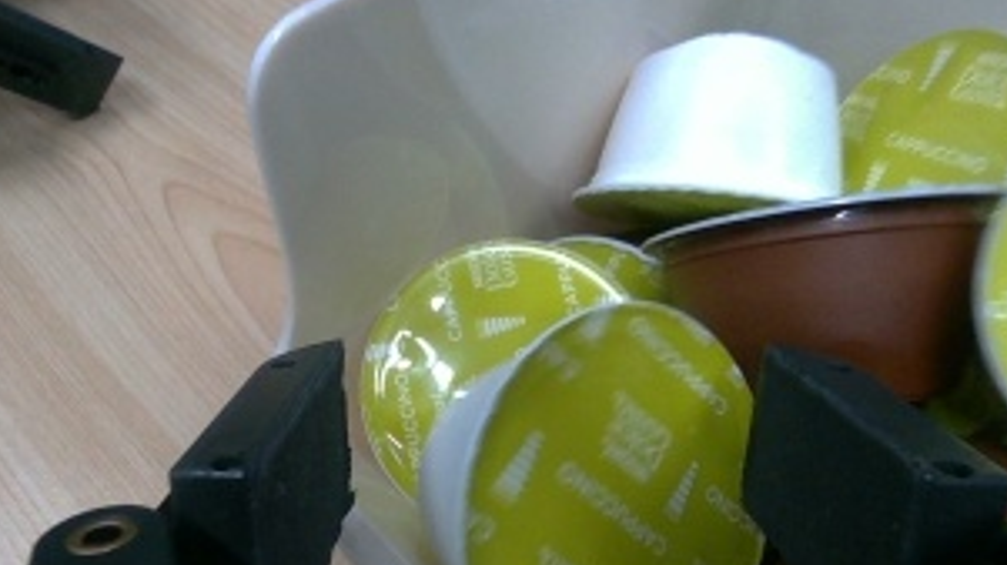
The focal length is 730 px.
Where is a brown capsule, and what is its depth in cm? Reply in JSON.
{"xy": [841, 282], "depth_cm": 8.9}
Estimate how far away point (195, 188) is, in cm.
22.4
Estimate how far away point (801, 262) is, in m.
0.088
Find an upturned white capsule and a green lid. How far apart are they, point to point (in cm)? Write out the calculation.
Upturned white capsule: at (724, 115), depth ≈ 12.4 cm
Green lid: at (607, 516), depth ≈ 8.5 cm
Difference in the image plane ≈ 6.6 cm
Depth difference = 12.4 - 8.5 = 3.9 cm
Total distance = sqrt(difference in the image plane^2 + depth difference^2) = sqrt(6.6^2 + 3.9^2) = 7.7 cm
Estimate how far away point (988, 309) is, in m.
0.087
